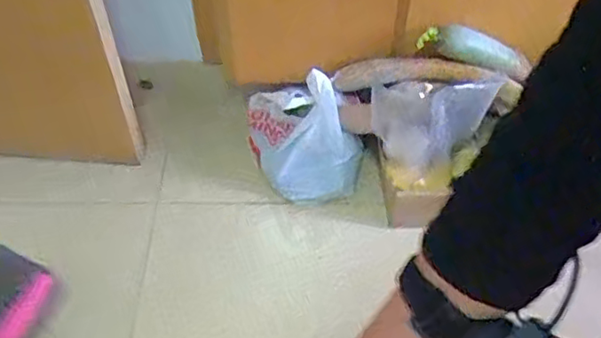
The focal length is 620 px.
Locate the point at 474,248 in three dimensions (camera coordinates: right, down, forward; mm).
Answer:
(117, 54, 423)

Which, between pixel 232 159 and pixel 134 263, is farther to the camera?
pixel 232 159

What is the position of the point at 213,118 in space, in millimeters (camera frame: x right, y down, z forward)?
(-199, -116, 1429)

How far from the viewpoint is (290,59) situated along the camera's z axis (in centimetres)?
155.3

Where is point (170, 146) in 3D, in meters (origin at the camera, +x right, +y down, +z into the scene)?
(-0.290, -0.050, 1.400)

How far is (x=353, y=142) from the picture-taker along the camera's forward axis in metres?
1.280

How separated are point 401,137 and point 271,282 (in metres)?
0.404

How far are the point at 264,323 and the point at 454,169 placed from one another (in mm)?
498

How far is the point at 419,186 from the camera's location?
1271 millimetres

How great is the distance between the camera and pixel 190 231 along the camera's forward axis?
1.320m

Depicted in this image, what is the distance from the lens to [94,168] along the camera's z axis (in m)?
1.391

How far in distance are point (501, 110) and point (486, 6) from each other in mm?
309

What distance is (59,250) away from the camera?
4.288 feet

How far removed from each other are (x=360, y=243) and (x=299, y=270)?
0.139 m

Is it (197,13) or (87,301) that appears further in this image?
(197,13)

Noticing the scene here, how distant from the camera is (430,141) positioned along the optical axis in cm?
121.2

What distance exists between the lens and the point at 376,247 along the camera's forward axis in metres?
1.313

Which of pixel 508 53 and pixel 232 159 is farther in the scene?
pixel 232 159

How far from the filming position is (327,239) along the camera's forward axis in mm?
1318

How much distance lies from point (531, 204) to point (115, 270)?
1039mm

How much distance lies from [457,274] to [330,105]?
2.651 feet
